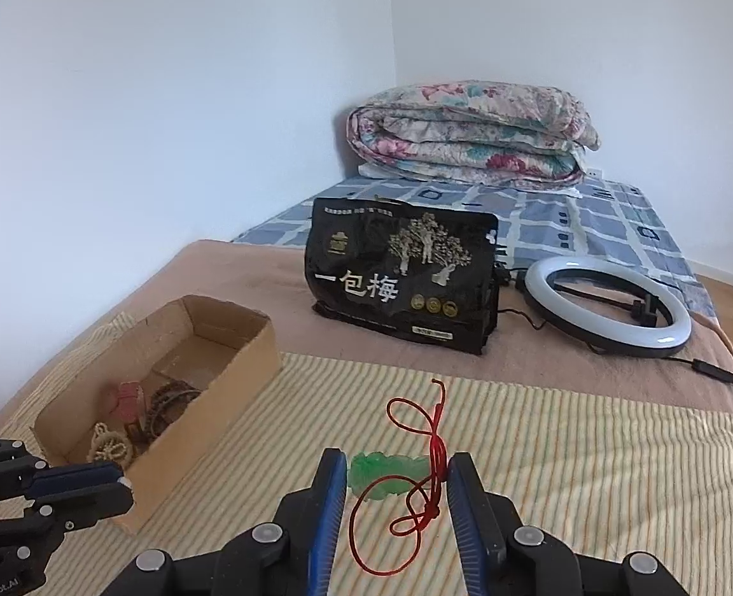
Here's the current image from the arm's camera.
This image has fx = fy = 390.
the green jade pendant near x=383, y=468–the spot at x=615, y=81 distance: 1619 mm
the spot at x=636, y=107 range from camera: 1104 mm
the green jade pendant near x=383, y=468 observed depth: 117 mm
